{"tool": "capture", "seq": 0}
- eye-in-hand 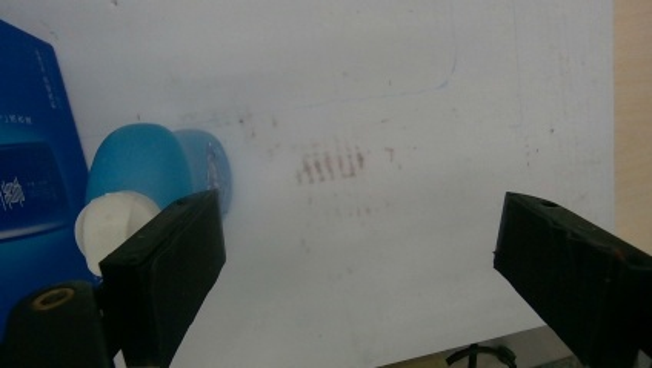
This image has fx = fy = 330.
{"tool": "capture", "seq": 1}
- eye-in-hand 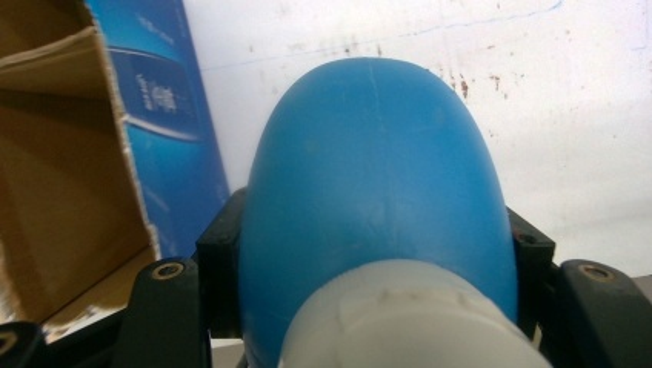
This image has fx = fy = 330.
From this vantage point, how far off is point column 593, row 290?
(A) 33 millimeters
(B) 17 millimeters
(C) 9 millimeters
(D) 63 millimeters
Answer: (D) 63 millimeters
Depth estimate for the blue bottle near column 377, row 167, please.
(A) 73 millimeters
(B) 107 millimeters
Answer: (A) 73 millimeters
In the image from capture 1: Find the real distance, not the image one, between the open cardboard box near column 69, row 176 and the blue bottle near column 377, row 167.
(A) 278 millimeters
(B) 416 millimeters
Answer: (A) 278 millimeters
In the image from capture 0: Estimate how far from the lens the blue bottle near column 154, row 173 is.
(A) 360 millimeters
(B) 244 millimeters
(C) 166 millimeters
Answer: (C) 166 millimeters
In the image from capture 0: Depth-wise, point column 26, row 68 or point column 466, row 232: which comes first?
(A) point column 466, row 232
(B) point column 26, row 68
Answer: (B) point column 26, row 68
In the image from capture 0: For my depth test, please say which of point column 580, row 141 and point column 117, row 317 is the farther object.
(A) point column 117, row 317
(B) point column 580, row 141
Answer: (B) point column 580, row 141
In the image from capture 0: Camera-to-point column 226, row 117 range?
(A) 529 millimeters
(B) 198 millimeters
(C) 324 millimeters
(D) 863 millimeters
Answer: (C) 324 millimeters
